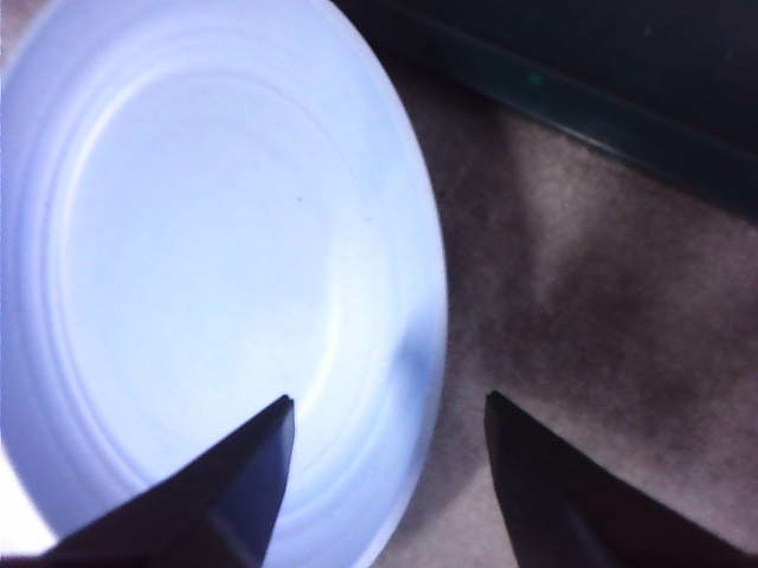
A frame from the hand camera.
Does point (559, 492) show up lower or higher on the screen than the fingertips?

lower

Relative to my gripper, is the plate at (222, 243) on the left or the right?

left

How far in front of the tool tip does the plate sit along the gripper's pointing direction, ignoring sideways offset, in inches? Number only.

2.4

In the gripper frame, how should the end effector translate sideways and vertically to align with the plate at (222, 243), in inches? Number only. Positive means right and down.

-2.1, -0.9

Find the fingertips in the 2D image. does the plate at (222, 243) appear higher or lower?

higher

